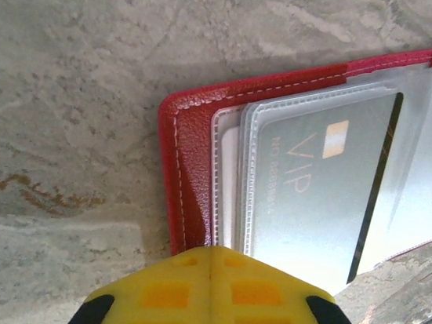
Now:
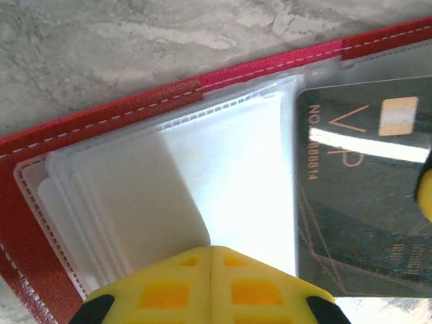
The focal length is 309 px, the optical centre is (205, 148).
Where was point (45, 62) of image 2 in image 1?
[229, 25]
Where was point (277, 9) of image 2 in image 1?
[387, 17]
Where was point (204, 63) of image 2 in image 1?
[331, 51]
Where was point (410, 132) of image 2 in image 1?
out of view
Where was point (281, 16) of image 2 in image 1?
[388, 23]
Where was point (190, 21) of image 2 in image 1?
[332, 14]
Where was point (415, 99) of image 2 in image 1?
out of view
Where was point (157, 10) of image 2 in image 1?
[315, 0]
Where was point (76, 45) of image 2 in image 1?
[254, 16]
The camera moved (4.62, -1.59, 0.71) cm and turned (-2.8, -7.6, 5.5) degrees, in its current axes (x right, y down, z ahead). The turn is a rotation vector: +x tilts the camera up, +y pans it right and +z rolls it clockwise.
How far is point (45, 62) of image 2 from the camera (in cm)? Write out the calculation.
Match in image 1: (229, 25)
Lens distortion: small
Without the rotation = (229, 25) rotated by (2.8, 7.6, -5.5) degrees = (259, 1)
Parallax in x = 259 − 45 = 214 px
Pixels from centre = 259 − 205 = 54 px
Depth = (focal length × move right − pixels from centre × move ahead) ÷ parallax = (309 × 4.62 − 54 × 0.71) ÷ 214 = (1427.58 − 38.34) ÷ 214 = 1389.24 ÷ 214 = 6.5 cm
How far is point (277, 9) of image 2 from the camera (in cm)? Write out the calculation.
Match in image 1: (387, 17)
Lens distortion: small
Without the rotation = (387, 17) rotated by (2.8, 7.6, -5.5) degrees = (436, -36)
Parallax in x = 436 − 277 = 159 px
Pixels from centre = 436 − 205 = 231 px
Depth = (focal length × move right − pixels from centre × move ahead) ÷ parallax = (309 × 4.62 − 231 × 0.71) ÷ 159 = (1427.58 − 164.01) ÷ 159 = 1263.57 ÷ 159 = 7.9 cm
